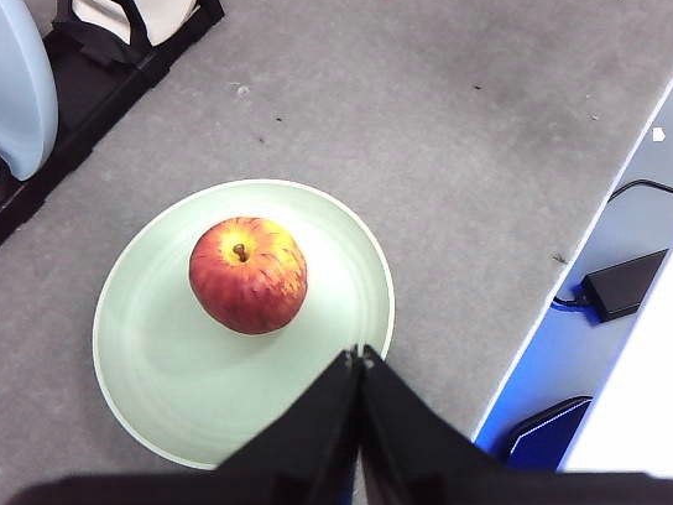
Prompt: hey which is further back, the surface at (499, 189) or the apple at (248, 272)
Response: the surface at (499, 189)

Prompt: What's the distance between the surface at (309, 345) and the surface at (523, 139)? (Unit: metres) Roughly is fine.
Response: about 0.23 metres

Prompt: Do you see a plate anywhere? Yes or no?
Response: yes

